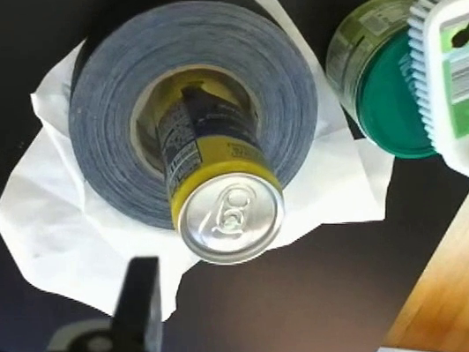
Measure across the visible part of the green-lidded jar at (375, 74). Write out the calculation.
Real span ≈ 9.4 cm
Opposite edges: (366, 3), (385, 150)
Span in pixels = √((385 − 366)² + (150 − 3)²) = 148 px
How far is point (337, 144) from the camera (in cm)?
46.4
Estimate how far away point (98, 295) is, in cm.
51.3
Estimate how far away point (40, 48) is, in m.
0.404
